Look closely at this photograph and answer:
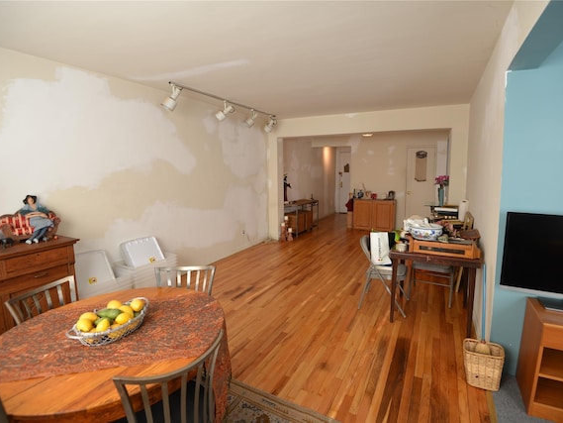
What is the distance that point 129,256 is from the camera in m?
3.71

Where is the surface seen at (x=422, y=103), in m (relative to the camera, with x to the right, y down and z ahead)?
(2.18, -1.66, 4.48)

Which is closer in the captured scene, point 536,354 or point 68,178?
point 536,354

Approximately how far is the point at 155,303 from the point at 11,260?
1.44 meters

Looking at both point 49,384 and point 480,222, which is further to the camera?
point 480,222

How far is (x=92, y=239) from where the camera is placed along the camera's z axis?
3.45 m

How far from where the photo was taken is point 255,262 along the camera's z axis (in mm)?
5131

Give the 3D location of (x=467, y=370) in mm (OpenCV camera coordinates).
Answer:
(1362, 1163, 2102)

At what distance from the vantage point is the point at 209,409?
1.37 m

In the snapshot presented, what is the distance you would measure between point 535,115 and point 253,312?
302 centimetres

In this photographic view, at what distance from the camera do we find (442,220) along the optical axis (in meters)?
3.72

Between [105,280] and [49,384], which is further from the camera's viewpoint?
[105,280]

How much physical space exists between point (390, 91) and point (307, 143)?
188 inches

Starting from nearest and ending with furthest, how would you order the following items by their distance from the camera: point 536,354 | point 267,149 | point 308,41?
point 536,354 < point 308,41 < point 267,149

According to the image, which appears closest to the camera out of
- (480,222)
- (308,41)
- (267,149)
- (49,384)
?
(49,384)

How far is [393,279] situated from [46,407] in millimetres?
2690

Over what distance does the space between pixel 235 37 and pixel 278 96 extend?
1.87 metres

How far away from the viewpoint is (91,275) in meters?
3.31

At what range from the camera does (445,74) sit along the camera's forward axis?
10.4 feet

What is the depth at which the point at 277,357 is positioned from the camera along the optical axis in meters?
2.53

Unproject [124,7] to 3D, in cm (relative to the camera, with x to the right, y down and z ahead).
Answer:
(-101, -131, 196)

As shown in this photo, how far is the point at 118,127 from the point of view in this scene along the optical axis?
11.9 ft

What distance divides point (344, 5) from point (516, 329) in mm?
2578
